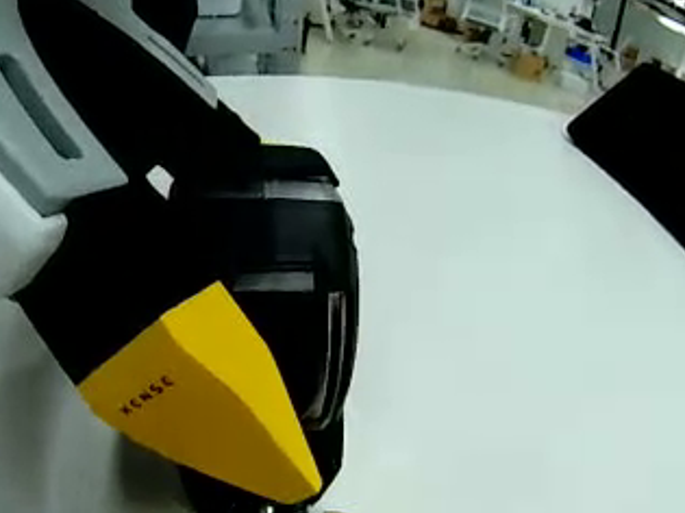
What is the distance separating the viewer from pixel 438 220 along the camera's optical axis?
25.5 cm

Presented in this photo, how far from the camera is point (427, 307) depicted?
0.20 metres

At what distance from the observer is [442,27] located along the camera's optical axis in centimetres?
416.3

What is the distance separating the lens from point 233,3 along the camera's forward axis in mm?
1004

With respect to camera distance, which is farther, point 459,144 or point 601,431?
point 459,144

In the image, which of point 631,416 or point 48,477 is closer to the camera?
point 48,477

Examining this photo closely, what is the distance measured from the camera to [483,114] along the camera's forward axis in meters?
0.43

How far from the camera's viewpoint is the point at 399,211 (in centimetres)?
25.7

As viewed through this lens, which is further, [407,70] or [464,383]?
[407,70]

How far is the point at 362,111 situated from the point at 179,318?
357 mm

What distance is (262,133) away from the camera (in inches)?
13.31

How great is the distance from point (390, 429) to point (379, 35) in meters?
4.29

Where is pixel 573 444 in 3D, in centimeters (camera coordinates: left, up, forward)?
(-9.2, -7.0, 15.3)

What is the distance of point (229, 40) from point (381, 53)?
2854mm

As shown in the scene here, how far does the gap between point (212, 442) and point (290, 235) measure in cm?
4.5

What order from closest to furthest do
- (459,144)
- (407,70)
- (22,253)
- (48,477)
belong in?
(22,253)
(48,477)
(459,144)
(407,70)

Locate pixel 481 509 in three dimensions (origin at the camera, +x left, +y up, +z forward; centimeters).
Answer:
(-4.8, -8.1, 13.0)

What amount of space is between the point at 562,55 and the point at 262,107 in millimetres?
4493

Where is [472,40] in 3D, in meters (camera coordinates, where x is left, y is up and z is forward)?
(-1.335, 2.115, 4.065)

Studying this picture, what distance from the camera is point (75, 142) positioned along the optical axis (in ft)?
0.21

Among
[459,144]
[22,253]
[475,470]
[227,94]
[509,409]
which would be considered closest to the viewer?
[22,253]

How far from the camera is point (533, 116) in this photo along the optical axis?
470 mm

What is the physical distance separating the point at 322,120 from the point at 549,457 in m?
0.30
